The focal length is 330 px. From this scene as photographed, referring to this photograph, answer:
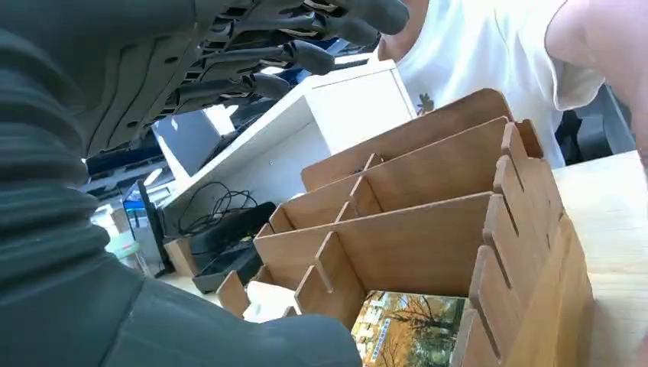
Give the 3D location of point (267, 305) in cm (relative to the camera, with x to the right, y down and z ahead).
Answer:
(-4.5, 8.2, 23.1)

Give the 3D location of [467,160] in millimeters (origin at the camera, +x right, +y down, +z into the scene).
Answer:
(74, -15, 179)

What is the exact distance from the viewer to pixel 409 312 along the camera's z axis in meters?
0.15

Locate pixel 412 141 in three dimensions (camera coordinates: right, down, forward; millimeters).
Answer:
(56, -33, 228)

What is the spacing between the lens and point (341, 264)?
0.624 feet

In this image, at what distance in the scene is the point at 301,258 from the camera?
23.9 cm

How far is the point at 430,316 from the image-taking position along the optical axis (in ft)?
0.47

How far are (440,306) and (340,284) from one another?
6.0cm

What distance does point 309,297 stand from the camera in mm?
170

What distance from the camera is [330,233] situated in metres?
0.19

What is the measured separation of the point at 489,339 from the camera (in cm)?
9.8

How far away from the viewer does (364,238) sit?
178 mm

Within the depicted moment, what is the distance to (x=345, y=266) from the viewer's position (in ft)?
0.63

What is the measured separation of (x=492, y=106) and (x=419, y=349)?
0.14 m
